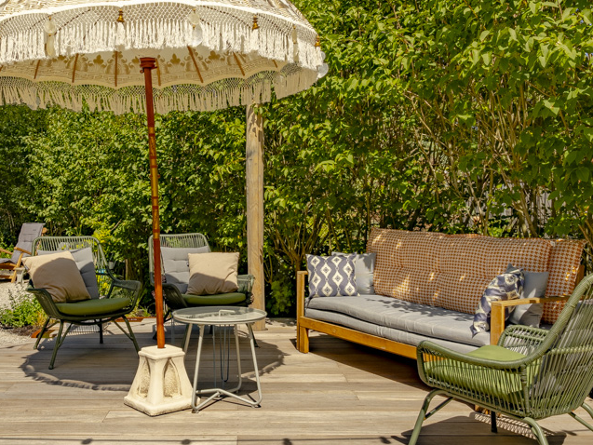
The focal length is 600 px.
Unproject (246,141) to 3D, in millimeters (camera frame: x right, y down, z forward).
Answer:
(-539, -817, 6043)

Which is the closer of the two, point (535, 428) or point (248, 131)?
point (535, 428)

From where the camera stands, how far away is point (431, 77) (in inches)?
190

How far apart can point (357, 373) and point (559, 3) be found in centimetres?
278

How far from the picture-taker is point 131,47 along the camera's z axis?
2.54 meters

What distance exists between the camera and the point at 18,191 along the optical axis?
13.5m

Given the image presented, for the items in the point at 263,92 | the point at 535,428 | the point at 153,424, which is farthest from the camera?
the point at 263,92

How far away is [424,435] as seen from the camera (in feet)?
11.5

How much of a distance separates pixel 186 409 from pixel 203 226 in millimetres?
3782

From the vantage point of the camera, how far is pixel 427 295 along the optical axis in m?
5.23

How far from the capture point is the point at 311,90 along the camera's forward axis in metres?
5.91

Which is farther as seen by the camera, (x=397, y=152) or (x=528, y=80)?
(x=397, y=152)

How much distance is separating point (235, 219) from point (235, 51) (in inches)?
161

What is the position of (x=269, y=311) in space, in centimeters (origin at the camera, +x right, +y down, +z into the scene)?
(-37, 99, 701)

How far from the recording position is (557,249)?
15.3 feet

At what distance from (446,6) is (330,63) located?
4.33 ft

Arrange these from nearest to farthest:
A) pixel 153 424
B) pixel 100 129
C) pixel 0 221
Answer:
pixel 153 424, pixel 100 129, pixel 0 221

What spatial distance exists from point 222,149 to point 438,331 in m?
3.24

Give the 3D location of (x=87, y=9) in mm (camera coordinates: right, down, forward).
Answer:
(-947, -965, 2535)

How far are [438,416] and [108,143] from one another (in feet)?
19.7

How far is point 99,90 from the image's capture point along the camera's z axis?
164 inches

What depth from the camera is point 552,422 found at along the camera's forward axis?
3943mm

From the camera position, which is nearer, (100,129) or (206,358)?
(206,358)
